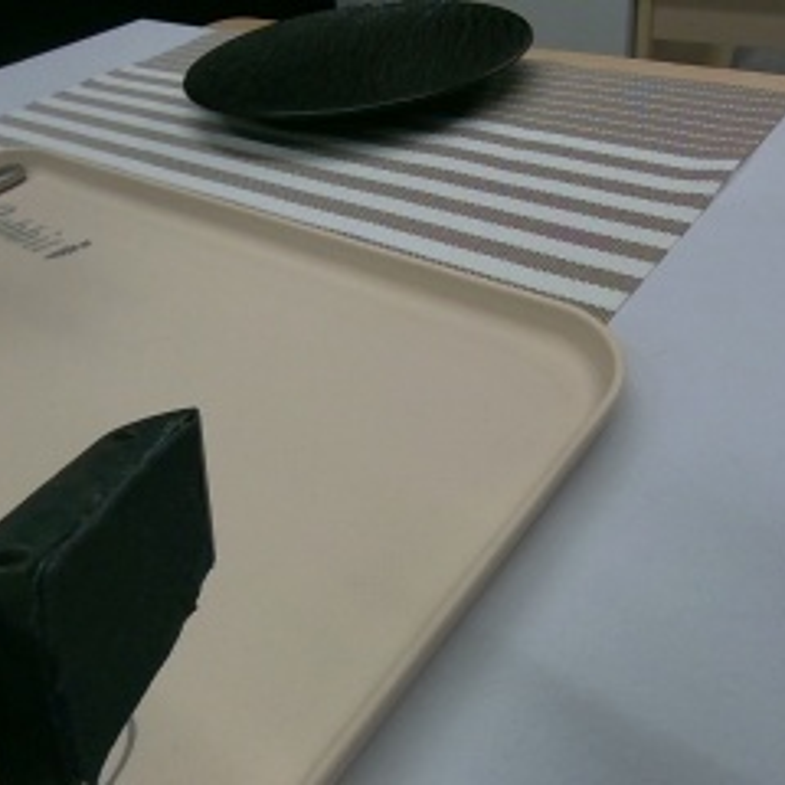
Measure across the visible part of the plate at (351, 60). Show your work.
Actual span ≈ 20.3 cm
Edges: (186, 75), (529, 47)
Apparent span = √((529 − 186)² + (75 − 47)²) = 344 px
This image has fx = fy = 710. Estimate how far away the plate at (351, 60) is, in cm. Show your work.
Distance = focal length × actual span ÷ apparent span = 710 × 20.3 ÷ 344 = 41.9 cm
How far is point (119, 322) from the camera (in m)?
0.265
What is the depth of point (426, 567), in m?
0.173
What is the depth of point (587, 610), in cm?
16.1
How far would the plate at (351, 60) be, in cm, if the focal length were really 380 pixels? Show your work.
Distance = focal length × actual span ÷ apparent span = 380 × 20.3 ÷ 344 = 22.4 cm
